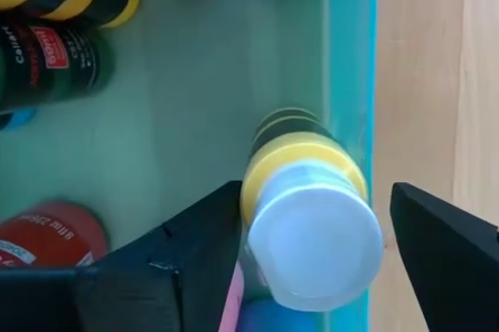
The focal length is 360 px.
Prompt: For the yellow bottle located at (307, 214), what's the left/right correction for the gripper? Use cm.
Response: left: 0.5 cm

